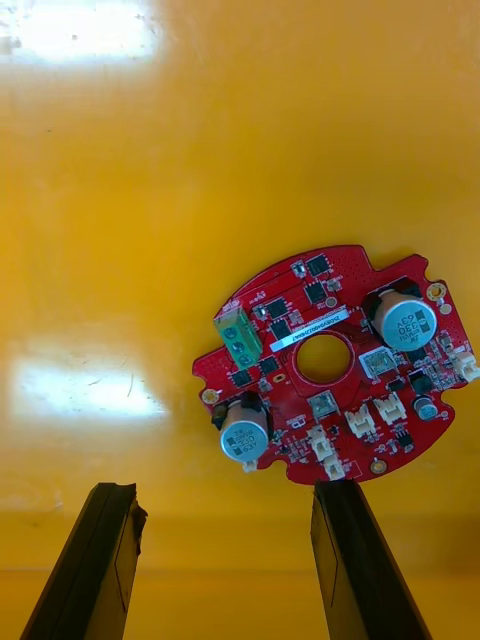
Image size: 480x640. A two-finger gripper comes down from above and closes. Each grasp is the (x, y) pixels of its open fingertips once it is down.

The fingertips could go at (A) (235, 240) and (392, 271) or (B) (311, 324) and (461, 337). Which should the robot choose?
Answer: B

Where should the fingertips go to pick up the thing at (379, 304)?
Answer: [[346, 349], [441, 267]]

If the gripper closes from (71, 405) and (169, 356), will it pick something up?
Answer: No

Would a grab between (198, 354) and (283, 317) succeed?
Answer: Yes

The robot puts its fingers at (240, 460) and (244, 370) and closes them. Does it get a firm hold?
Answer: Yes

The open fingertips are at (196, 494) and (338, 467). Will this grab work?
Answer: No

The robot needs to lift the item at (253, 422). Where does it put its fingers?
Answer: [[242, 365], [244, 465]]

